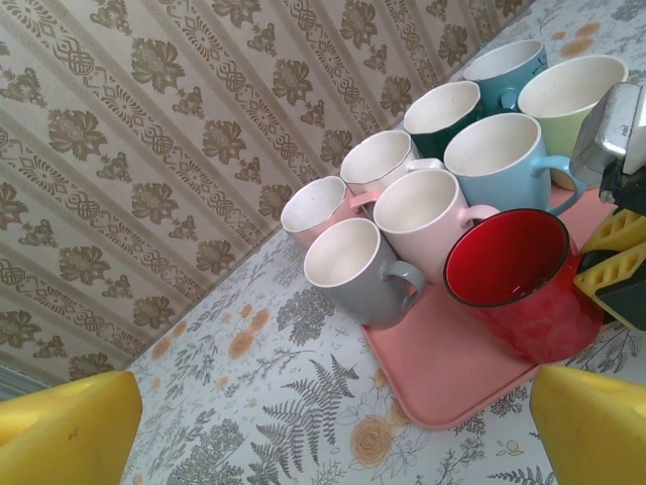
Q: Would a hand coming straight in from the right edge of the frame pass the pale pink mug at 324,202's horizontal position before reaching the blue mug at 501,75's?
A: No.
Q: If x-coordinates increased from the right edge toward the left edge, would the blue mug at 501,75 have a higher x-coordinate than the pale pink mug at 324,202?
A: No.
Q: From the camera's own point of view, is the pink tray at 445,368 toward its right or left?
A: Right.
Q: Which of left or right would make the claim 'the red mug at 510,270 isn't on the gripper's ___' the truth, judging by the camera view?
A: Left.
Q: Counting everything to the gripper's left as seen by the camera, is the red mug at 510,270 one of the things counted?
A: No.
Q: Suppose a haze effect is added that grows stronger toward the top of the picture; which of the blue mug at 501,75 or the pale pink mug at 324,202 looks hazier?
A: The blue mug.
